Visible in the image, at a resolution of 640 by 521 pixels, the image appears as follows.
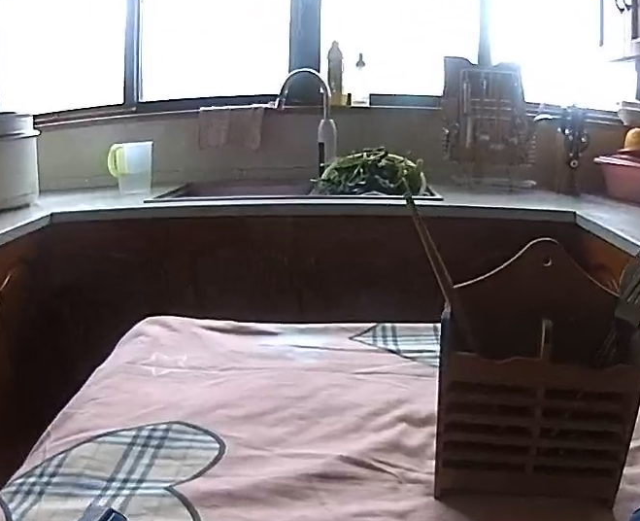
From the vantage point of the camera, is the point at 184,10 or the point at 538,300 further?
the point at 184,10

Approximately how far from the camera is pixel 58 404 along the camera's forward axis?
1.600 m

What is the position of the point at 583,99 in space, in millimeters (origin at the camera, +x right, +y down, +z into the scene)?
(981, -638, 2077)

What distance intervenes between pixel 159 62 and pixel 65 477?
205.7 centimetres

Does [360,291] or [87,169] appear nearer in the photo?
[360,291]

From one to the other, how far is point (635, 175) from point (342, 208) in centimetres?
91.8

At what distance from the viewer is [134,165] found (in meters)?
1.851

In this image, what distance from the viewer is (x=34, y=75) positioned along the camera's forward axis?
2.230 metres

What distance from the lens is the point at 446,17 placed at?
2.088 metres

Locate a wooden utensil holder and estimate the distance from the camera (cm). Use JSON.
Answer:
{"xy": [533, 412], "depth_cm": 38.2}

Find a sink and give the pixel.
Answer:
(296, 189)

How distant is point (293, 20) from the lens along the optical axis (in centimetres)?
211.9

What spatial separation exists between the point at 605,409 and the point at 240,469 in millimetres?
277

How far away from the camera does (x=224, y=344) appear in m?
0.709

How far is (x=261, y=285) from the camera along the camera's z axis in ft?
5.145

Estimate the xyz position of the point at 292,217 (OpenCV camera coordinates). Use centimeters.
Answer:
(-6.9, -11.0, 151.5)

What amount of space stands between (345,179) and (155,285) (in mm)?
612

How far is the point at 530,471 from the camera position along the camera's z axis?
39.1 centimetres
